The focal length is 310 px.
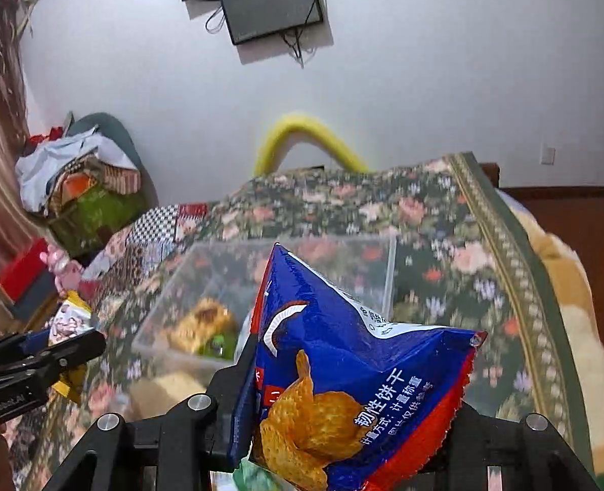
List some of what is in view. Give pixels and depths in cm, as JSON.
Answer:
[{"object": "blue-and-red biscuit packet", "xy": [359, 388], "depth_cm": 6.3}]

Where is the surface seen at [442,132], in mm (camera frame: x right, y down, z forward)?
(629, -523, 1256)

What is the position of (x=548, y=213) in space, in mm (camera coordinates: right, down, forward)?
(1235, -190, 1217)

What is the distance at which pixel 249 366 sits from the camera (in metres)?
0.088

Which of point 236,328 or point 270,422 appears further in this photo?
point 236,328

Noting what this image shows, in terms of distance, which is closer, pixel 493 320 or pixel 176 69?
pixel 493 320

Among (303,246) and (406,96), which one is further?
(406,96)

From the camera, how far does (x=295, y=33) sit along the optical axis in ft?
3.564

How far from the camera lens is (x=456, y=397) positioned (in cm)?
5.8

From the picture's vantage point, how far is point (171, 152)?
1.503 metres

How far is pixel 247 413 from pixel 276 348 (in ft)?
0.066

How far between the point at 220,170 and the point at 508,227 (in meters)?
1.416

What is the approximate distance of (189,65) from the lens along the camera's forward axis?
1220 millimetres

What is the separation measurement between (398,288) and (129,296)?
1.441 ft

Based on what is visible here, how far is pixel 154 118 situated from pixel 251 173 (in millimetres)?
611

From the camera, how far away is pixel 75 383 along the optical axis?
15.3 centimetres

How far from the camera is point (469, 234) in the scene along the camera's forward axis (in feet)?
1.219

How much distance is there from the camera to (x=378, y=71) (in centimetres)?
114.5
